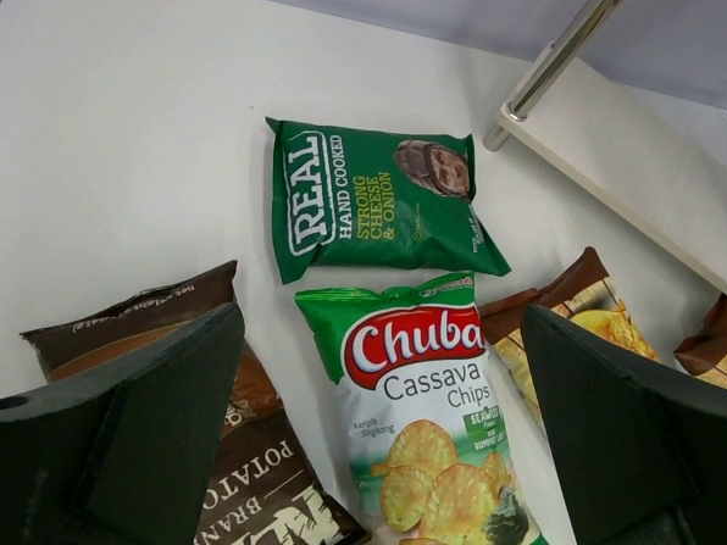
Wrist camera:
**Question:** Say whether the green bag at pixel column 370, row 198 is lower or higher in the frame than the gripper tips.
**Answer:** Higher

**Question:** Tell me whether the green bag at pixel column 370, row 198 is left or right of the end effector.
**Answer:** Left

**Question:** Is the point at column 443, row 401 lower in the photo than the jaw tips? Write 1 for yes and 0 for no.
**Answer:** 1

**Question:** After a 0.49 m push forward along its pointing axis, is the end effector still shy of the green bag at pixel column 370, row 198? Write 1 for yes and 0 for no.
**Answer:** 0

